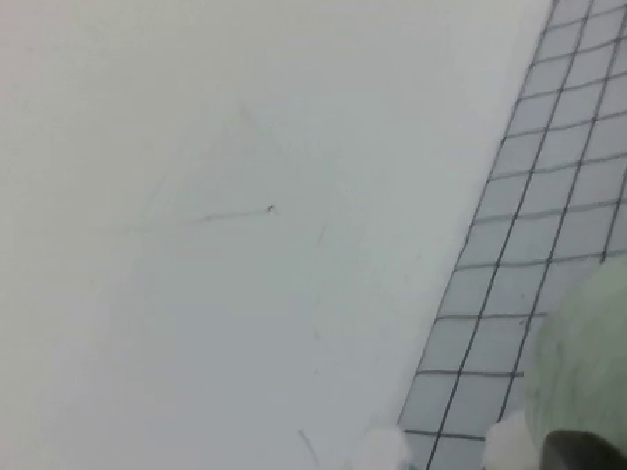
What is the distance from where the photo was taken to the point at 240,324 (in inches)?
21.51

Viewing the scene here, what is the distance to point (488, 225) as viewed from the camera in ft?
2.51

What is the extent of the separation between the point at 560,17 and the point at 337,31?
397 millimetres

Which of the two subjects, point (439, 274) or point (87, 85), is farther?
point (439, 274)

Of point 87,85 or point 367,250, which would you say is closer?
point 87,85

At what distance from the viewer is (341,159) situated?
2.134 ft

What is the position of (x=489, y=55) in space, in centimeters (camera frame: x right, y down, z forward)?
(17.2, -17.6, 85.0)

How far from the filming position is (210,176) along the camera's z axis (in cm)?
54.7

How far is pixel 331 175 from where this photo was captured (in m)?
0.64

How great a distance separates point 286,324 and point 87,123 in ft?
0.63

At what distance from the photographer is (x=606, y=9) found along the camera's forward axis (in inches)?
35.97

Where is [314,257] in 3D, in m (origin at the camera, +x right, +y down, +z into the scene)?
(0.001, 0.016, 0.609)

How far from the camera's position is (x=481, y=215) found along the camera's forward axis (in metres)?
0.78

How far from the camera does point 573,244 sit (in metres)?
0.67

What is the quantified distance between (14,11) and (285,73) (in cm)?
21.3

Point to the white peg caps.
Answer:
[380,455]

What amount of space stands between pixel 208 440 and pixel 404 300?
0.757ft

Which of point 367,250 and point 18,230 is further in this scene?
point 367,250
